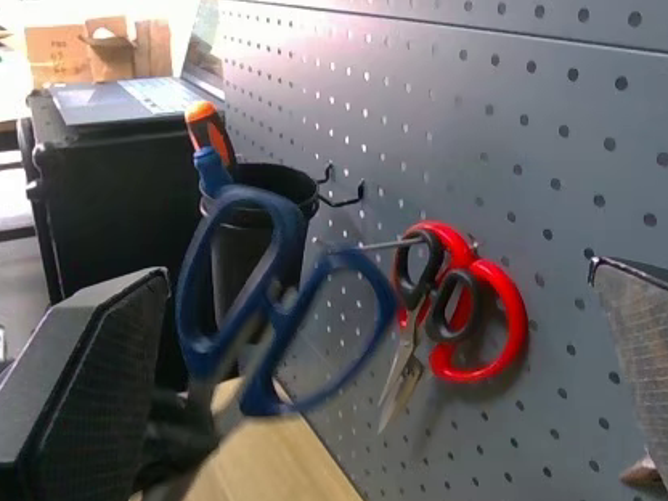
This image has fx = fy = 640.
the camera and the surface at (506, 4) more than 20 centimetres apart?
yep
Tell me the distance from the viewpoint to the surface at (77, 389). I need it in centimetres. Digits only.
7
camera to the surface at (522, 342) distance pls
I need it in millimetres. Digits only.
337
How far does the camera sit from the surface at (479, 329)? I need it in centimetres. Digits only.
37
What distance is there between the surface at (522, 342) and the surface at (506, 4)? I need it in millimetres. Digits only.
172
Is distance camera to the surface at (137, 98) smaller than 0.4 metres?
nope
